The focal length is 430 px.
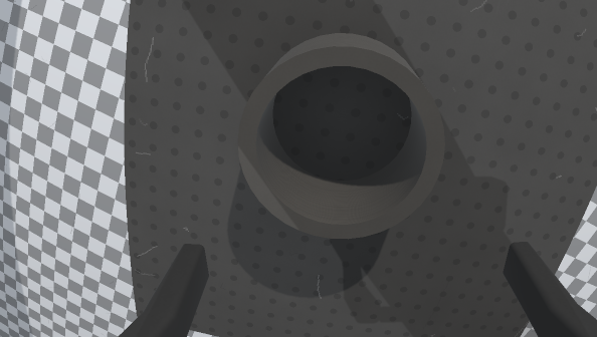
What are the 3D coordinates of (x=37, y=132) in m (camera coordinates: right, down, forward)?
(-0.178, -0.023, 0.258)

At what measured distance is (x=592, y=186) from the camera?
23.3 centimetres

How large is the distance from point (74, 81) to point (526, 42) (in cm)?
26.4

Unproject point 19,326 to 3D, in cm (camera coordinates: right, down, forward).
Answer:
(-28.0, 15.7, 35.1)

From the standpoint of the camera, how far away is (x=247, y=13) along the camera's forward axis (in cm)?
21.4

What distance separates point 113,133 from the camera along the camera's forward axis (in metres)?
0.252

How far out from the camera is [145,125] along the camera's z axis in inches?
9.72

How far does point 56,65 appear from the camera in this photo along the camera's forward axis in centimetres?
23.7

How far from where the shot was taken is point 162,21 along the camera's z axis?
0.220m

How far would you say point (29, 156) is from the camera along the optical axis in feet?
0.874

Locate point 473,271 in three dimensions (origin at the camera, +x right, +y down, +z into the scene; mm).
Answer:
(116, 70, 267)

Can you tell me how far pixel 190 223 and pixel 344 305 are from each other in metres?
0.118

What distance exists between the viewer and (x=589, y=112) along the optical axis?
21.4cm

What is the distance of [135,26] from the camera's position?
222mm
